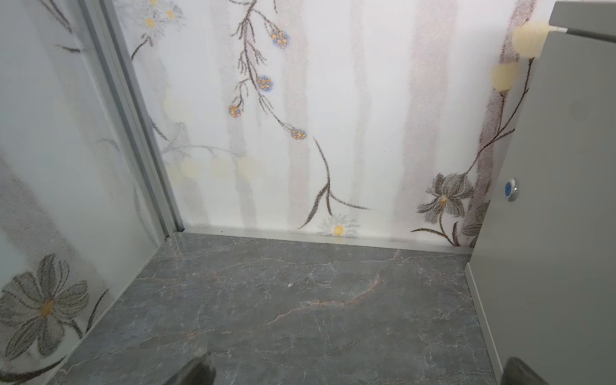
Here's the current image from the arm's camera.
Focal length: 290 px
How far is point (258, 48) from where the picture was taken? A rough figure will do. Point (258, 48) sits about 43 cm away.
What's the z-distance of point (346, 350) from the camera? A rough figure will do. 35 cm or so.
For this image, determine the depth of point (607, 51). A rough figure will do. Maybe 18 cm.
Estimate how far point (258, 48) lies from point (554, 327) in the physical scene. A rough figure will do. Somewhere around 46 cm.
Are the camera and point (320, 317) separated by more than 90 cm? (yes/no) No.
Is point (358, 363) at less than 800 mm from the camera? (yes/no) Yes.
